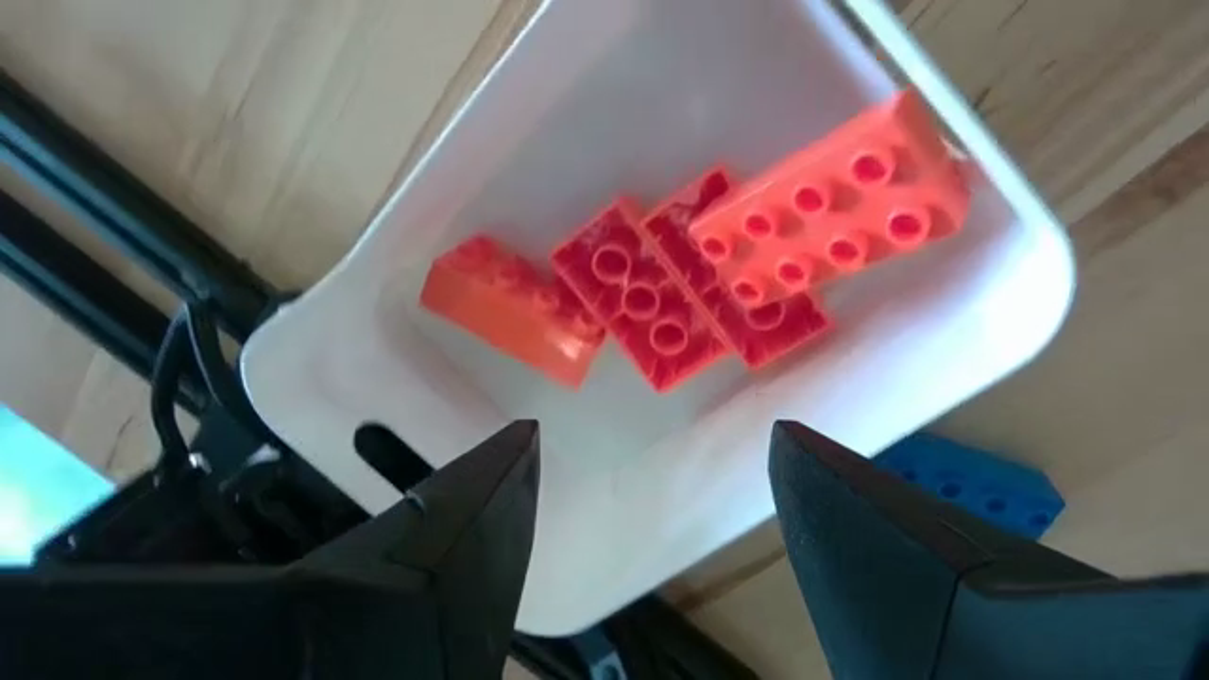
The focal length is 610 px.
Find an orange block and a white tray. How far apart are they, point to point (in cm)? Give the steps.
Orange block: at (488, 291), depth ≈ 20.9 cm
White tray: at (639, 91), depth ≈ 20.2 cm
Difference in the image plane ≈ 8.3 cm
Depth difference = 20.9 − 20.2 = 0.7 cm
Straight-line distance = √(difference in the image plane² + depth difference²) = √(8.3² + 0.7²) = 8.3 cm
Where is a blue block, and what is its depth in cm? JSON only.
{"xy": [996, 488], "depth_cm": 21.6}
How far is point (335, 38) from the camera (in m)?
0.216
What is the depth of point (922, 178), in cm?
13.6
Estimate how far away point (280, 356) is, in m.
0.197
